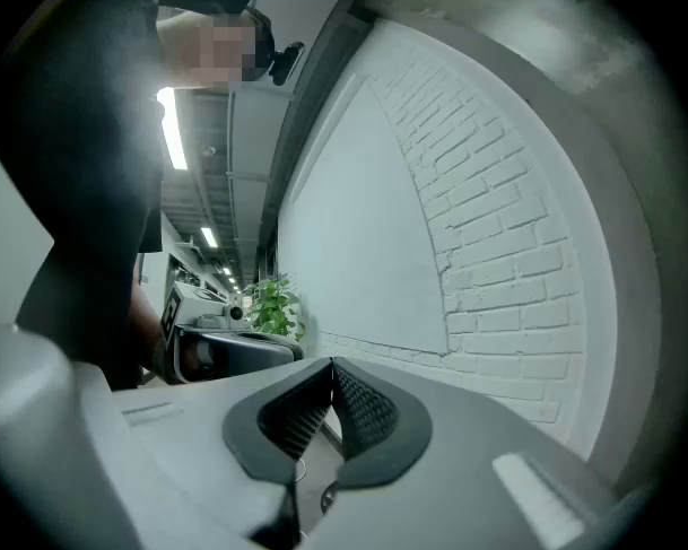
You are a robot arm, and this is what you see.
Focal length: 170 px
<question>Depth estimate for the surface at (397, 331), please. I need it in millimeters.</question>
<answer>Close to 658 mm.</answer>
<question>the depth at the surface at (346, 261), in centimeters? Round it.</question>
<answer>Estimated at 99 cm.</answer>
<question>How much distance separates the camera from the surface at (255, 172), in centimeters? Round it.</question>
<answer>The depth is 186 cm.</answer>
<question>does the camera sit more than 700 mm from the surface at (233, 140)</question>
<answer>Yes.</answer>
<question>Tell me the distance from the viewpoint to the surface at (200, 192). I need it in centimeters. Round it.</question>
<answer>About 216 cm.</answer>
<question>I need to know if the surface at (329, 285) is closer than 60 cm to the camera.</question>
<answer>No.</answer>
